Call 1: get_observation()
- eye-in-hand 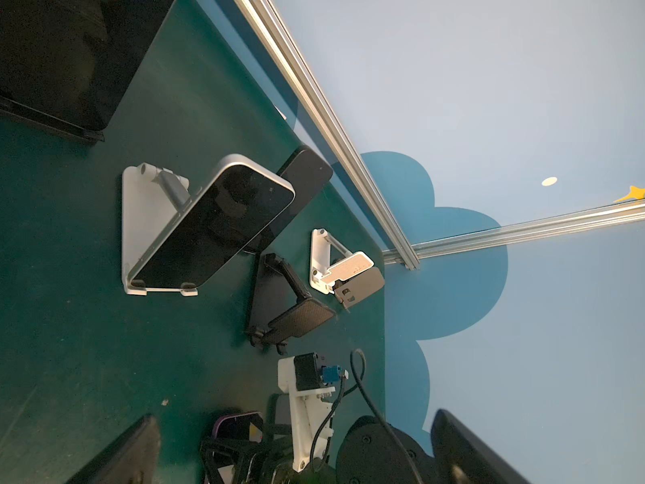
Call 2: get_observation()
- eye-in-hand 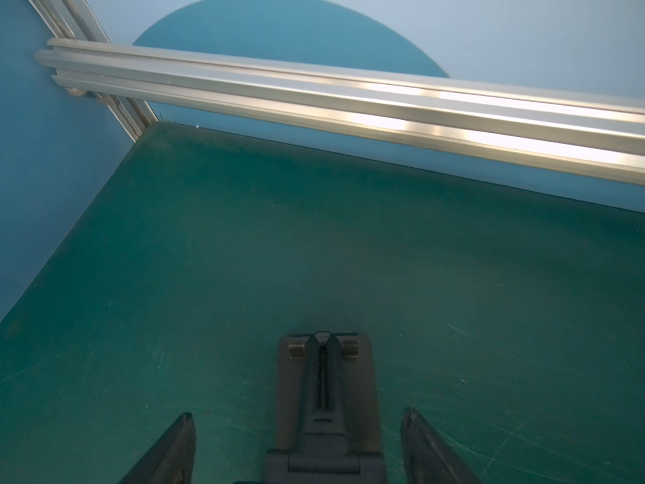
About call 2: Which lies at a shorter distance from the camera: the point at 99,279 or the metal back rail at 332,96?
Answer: The metal back rail at 332,96.
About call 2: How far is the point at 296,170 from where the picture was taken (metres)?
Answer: About 0.292 m.
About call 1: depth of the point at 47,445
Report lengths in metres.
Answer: About 0.155 m.
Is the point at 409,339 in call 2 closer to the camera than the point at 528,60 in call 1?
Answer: Yes.
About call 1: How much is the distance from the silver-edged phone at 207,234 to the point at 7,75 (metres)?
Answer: About 0.148 m.
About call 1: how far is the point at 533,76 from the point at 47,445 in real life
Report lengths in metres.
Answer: About 0.684 m.
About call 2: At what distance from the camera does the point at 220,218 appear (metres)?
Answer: About 0.268 m.
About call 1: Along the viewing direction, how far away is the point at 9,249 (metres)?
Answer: About 0.163 m.
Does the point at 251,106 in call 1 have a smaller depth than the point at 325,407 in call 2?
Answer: No.
